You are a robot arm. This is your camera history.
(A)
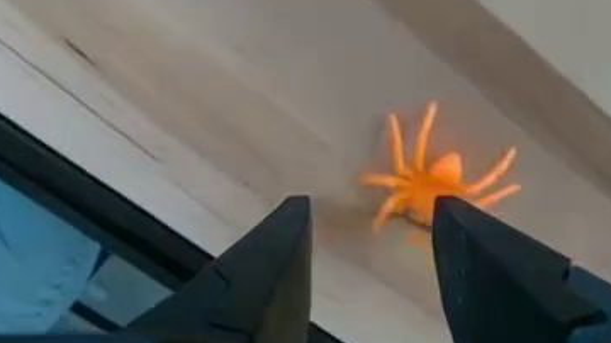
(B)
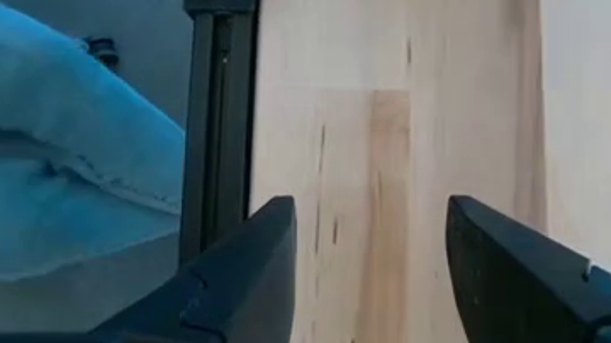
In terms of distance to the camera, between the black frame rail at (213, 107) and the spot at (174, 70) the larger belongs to the spot at (174, 70).
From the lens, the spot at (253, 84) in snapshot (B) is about 7.4 inches away.
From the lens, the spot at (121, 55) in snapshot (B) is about 44.4 inches away.
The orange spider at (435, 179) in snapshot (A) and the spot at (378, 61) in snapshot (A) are 1.2 inches apart.
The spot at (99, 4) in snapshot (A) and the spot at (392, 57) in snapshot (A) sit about 2.4 inches from each other.
